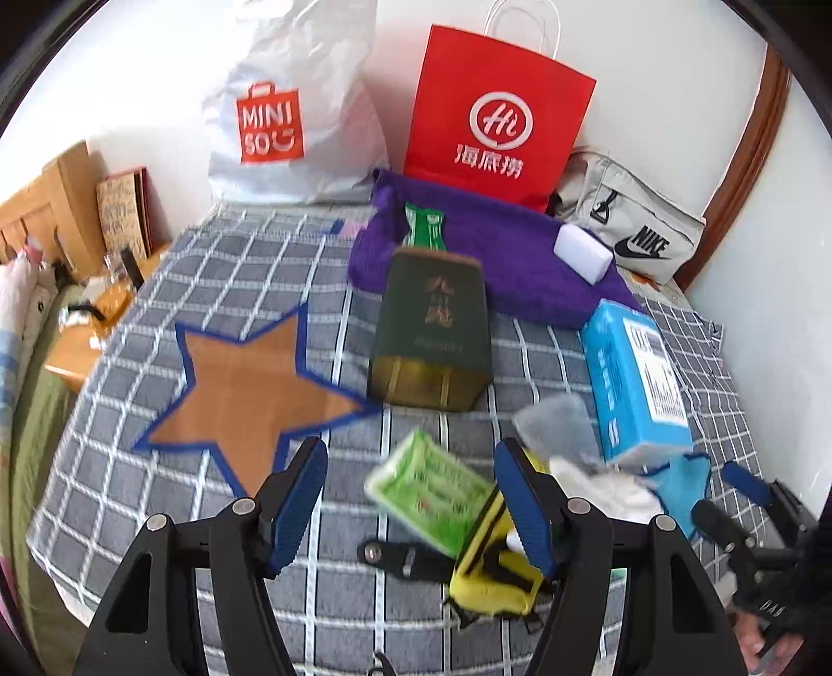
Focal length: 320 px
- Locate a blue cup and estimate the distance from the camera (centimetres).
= not found
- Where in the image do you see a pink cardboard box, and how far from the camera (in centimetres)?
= pink cardboard box not found
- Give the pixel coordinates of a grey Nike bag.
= (635,229)
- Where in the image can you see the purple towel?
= (510,260)
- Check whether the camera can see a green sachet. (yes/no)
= yes
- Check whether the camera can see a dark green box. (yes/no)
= yes
